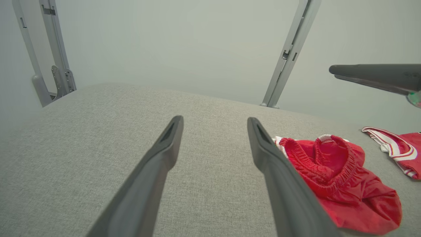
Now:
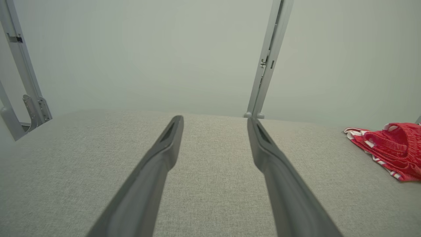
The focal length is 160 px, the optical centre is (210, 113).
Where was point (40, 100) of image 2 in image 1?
[67, 72]
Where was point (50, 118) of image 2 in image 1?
[74, 89]
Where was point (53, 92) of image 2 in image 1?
[79, 66]
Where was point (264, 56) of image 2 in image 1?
[287, 48]
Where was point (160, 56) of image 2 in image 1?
[183, 38]
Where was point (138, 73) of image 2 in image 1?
[161, 54]
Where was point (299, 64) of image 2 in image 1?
[323, 59]
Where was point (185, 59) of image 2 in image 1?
[207, 43]
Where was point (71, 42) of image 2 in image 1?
[100, 18]
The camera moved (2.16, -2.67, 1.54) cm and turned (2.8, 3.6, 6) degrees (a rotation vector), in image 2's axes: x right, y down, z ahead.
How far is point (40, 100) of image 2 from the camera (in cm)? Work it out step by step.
Match in image 1: (67, 72)
Lens distortion: too large to triangulate
Estimated depth: about 67.0 cm
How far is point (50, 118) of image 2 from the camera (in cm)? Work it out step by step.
Match in image 1: (74, 89)
Lens distortion: too large to triangulate
Estimated depth: about 71.5 cm
